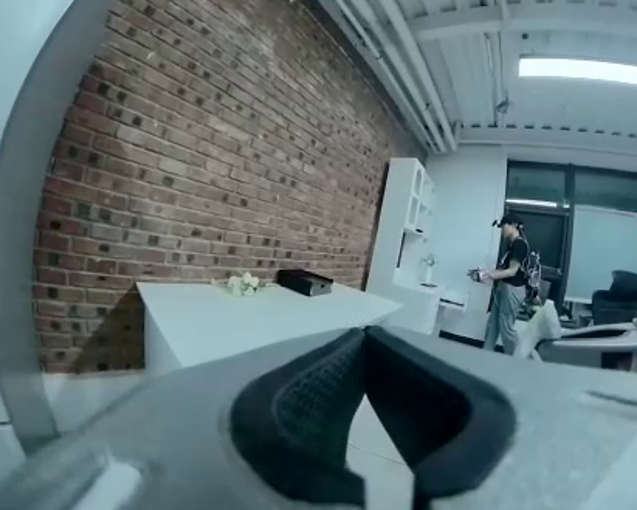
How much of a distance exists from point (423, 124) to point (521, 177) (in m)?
1.712

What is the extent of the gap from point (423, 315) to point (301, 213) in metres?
1.300

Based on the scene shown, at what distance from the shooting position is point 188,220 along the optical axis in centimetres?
95.0

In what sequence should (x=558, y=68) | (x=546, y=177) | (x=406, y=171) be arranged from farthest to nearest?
(x=546, y=177) → (x=406, y=171) → (x=558, y=68)

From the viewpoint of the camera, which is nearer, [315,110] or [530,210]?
[315,110]

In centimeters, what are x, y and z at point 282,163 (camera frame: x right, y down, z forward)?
(-20.5, -49.1, 122.3)

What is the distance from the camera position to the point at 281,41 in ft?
3.136

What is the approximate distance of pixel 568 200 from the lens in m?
1.988

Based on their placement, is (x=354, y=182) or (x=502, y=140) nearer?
(x=354, y=182)

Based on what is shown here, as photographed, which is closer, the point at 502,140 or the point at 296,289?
the point at 296,289

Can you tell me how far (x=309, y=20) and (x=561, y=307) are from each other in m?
3.998

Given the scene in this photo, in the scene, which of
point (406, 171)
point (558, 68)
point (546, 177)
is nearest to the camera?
point (558, 68)

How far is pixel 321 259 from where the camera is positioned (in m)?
1.664

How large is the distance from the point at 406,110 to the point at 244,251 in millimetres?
2196

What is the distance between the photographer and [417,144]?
2.578 m

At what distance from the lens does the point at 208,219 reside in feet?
3.333

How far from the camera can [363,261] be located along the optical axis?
2119mm

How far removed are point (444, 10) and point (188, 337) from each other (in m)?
2.409

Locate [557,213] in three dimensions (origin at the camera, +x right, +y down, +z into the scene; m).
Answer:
(3.114, -0.443, 2.084)

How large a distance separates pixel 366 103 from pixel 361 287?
1.646 meters

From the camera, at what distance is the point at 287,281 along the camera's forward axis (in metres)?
1.333

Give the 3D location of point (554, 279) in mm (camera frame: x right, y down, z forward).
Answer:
(2956, 451, 2111)

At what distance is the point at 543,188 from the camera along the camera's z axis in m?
2.214
